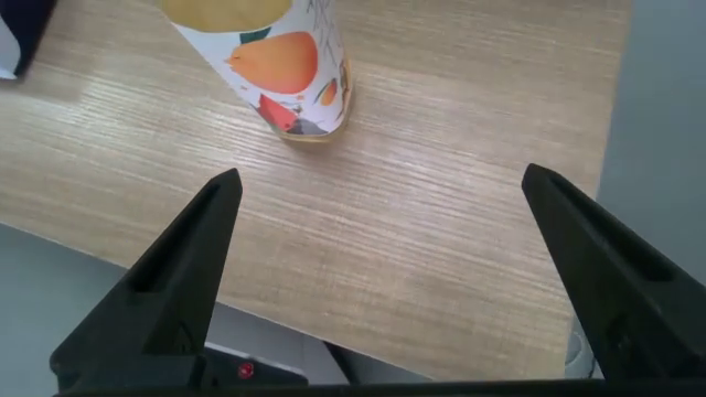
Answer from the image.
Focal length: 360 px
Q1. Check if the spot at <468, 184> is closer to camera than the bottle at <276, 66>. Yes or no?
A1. No

